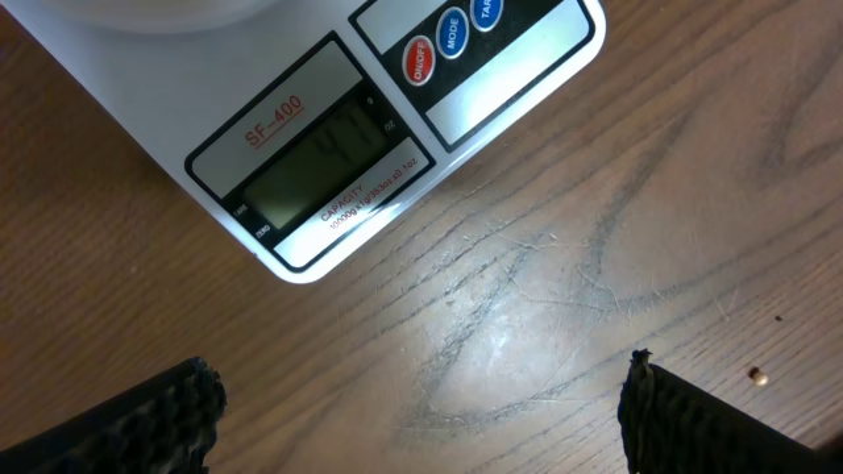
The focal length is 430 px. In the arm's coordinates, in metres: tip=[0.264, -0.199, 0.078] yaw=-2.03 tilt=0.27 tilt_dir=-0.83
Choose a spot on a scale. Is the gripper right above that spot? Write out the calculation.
Scale: at (308, 109)
Going straight down, the gripper lands at: (402, 274)
Gap right in the picture ≈ -0.032 m
Gap up in the picture ≈ 0.065 m
Picture right, in the arm's axes = (cos(yaw), sin(yaw)) = (cos(-2.03), sin(-2.03)) = (-0.443, -0.896)
Picture up, in the arm's axes = (-sin(yaw), cos(yaw)) = (0.896, -0.443)
Move = gap right × picture right + gap up × picture up = -0.032 × (-0.443, -0.896) + 0.065 × (0.896, -0.443) = (0.072, 0.000) m
Target = tip + move = (0.264, -0.199) + (0.072, 0.000) = (0.336, -0.199) m
Length of the move = √(0.072² + 0.000²) = 0.072 m
Lined up (within 0.02 m)? 0.072 ≥ 0.02, so no
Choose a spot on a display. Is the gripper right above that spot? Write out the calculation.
Display: at (337, 150)
Going straight down, the gripper lands at: (402, 274)
Gap right in the picture ≈ -0.023 m
Gap up in the picture ≈ 0.051 m
Picture right, in the arm's axes = (cos(yaw), sin(yaw)) = (cos(-2.03), sin(-2.03)) = (-0.443, -0.896)
Picture up, in the arm's axes = (-sin(yaw), cos(yaw)) = (0.896, -0.443)
Move = gap right × picture right + gap up × picture up = -0.023 × (-0.443, -0.896) + 0.051 × (0.896, -0.443) = (0.056, -0.002) m
Target = tip + move = (0.264, -0.199) + (0.056, -0.002) = (0.320, -0.201) m
Length of the move = √(0.056² + (-0.002)²) = 0.056 m
Lined up (within 0.02 m)? 0.056 ≥ 0.02, so no
